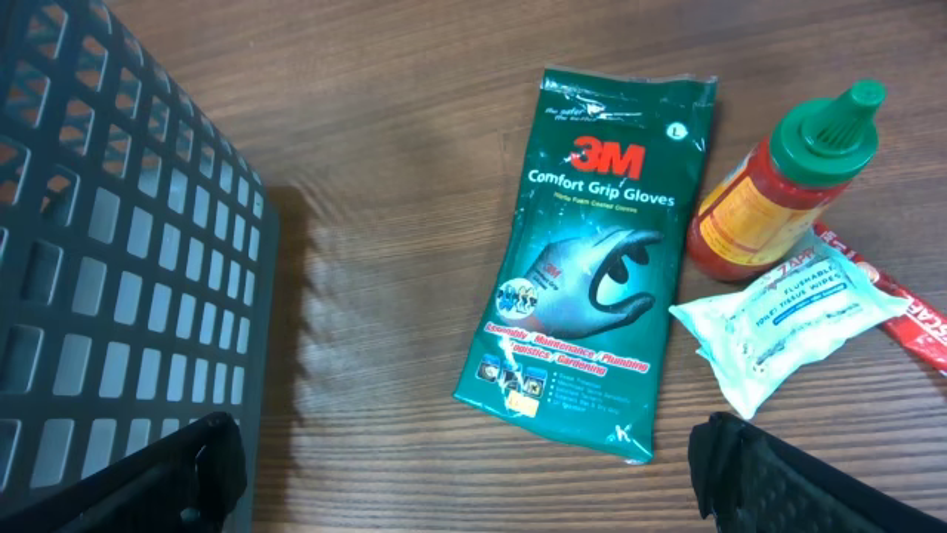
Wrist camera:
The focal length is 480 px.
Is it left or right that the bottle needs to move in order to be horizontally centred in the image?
left
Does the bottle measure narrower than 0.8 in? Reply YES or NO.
NO
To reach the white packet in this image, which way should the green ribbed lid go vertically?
down
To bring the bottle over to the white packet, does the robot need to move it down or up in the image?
down
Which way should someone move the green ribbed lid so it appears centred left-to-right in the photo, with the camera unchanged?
left
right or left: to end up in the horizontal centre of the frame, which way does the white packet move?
left
